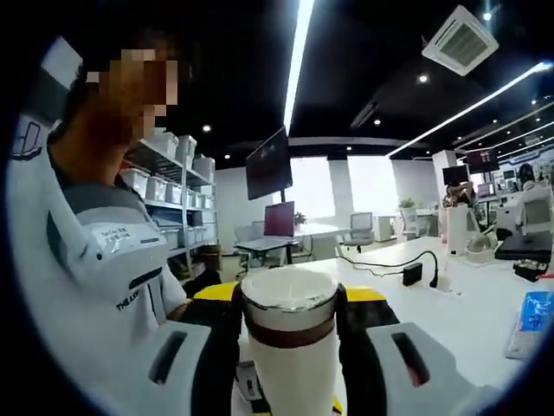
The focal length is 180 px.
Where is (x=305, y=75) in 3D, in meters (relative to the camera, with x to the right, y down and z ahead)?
(0.270, -1.882, 2.255)

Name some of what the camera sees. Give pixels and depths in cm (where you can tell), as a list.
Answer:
- cup lid [290, 325]: 7.4 cm
- table [467, 303]
- white shirt [95, 286]

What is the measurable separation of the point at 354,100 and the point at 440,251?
312.0 cm

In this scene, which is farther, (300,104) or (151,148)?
(300,104)

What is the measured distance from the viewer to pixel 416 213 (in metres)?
2.867

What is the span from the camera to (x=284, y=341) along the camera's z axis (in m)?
0.074

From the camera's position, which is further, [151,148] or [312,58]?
[312,58]

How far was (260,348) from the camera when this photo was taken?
0.079 m

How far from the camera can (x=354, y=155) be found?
533.7 cm

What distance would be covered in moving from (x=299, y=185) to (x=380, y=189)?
8.459ft

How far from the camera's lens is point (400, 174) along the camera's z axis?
5062 millimetres

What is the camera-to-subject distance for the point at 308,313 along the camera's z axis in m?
0.075

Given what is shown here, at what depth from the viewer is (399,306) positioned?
344mm

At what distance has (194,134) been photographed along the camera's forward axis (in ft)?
11.635

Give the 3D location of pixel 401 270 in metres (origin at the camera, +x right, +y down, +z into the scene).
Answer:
(0.439, 0.266, 0.567)

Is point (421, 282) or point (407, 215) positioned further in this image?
point (407, 215)

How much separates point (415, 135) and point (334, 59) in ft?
12.185

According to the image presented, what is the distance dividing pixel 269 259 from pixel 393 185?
4864 mm
